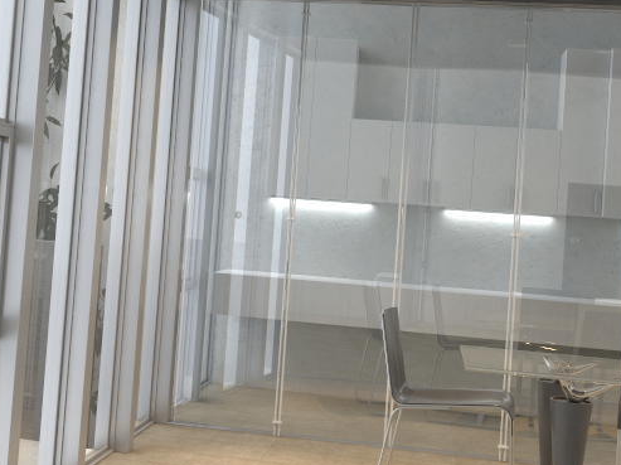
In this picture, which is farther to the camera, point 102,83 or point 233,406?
point 233,406

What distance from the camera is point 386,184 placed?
6838 mm

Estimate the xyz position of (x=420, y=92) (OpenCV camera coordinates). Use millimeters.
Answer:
(661, -849, 6822)

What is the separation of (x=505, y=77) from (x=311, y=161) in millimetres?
1255

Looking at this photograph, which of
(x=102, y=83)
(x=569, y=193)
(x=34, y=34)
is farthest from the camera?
(x=569, y=193)

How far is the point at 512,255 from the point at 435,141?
807mm

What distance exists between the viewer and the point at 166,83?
6750mm

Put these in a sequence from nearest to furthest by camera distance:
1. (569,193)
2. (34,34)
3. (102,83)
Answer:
(34,34)
(102,83)
(569,193)

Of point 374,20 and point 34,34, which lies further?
point 374,20

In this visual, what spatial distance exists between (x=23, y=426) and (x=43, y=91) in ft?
4.74

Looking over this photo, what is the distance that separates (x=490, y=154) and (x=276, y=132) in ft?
4.23

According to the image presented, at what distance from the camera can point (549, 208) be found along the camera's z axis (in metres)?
6.71

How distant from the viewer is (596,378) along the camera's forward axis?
495 cm

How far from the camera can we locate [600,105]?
6698mm

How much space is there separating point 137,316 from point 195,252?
102cm

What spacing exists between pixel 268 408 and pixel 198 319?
70 cm

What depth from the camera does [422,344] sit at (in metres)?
6.82

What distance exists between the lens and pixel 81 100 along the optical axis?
509 cm

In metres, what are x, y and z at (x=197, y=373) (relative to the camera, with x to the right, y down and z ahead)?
(-0.71, 0.87, 6.96)

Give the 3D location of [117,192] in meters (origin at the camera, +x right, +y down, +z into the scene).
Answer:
(-1.02, -0.21, 5.85)

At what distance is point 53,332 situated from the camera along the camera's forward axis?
4985 millimetres

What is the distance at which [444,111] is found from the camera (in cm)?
679

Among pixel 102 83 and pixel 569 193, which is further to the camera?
pixel 569 193
